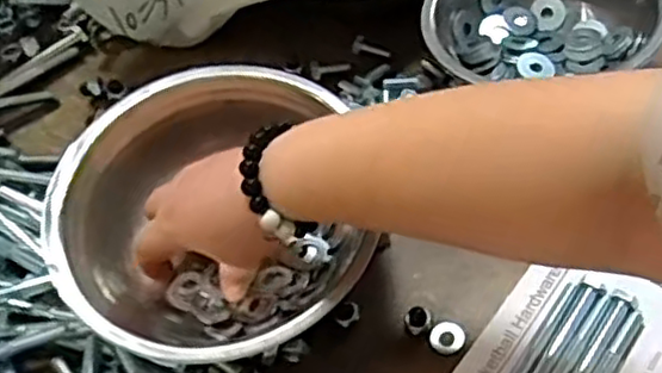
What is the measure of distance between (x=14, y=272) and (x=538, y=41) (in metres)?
0.41

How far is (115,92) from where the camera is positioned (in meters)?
0.64

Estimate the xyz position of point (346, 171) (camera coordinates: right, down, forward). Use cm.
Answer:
(0.8, -0.7, 35.8)

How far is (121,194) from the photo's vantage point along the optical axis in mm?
515

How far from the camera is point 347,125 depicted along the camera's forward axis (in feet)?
1.21

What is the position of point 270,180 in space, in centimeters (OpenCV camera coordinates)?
(-2.9, -0.3, 38.6)

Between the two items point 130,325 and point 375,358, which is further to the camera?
point 375,358

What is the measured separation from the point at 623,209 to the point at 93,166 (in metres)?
0.34

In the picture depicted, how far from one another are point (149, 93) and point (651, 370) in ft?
1.14

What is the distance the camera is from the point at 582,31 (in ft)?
1.93

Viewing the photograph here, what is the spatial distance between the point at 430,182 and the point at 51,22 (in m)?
0.48

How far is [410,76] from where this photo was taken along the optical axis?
0.58 metres

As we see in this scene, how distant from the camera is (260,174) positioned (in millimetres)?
390

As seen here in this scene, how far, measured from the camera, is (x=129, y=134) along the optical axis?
1.664 ft

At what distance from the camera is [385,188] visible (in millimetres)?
347

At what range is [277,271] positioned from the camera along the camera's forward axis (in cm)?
48.2

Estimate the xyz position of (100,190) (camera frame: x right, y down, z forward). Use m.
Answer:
(-0.142, 0.002, 0.511)

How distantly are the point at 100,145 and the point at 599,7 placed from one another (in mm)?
383

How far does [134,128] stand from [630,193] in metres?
0.33
